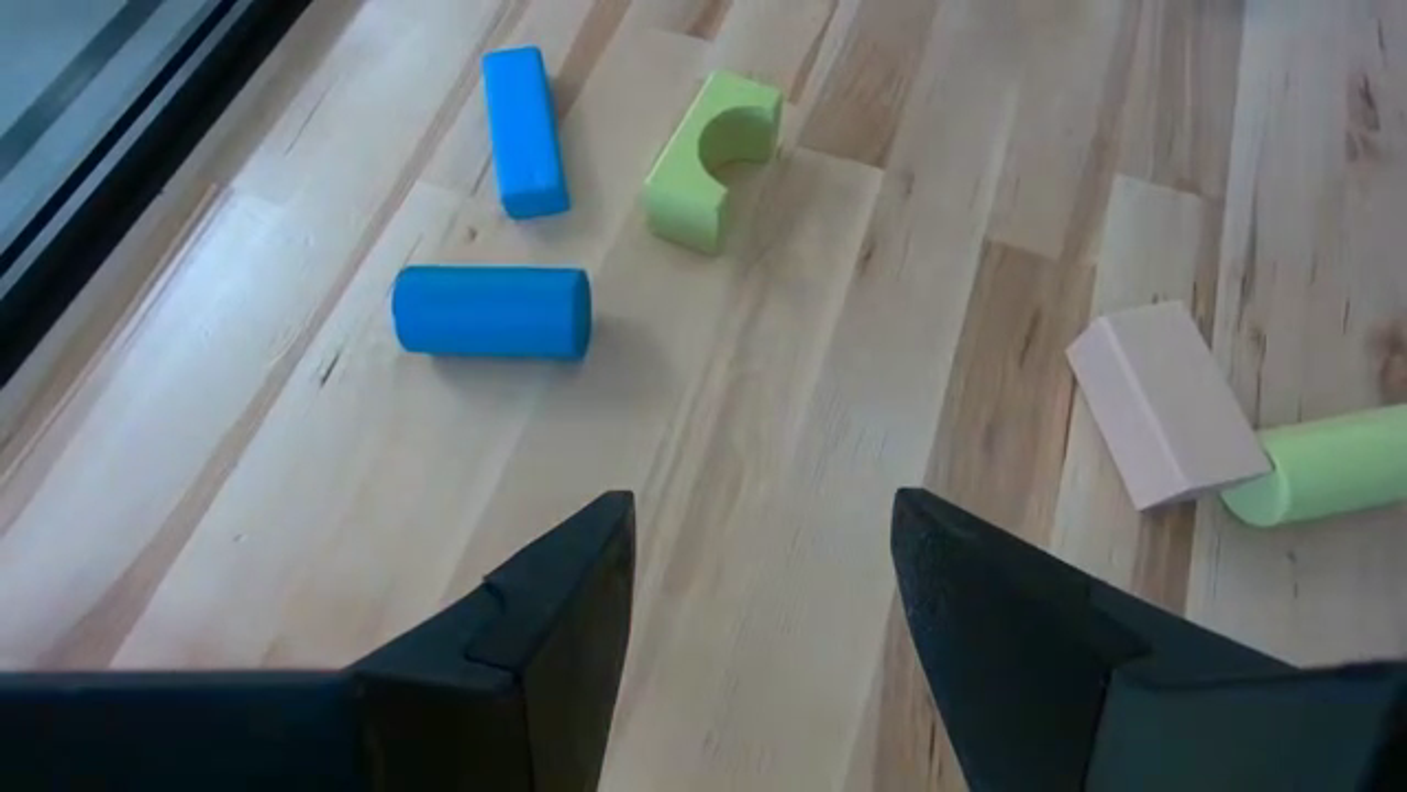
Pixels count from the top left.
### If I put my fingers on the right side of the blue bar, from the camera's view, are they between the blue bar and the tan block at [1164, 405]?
yes

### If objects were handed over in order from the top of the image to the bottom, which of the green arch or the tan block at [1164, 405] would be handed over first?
the green arch

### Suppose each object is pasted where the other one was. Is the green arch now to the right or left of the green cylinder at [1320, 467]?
right

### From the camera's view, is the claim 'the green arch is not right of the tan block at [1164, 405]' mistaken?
no

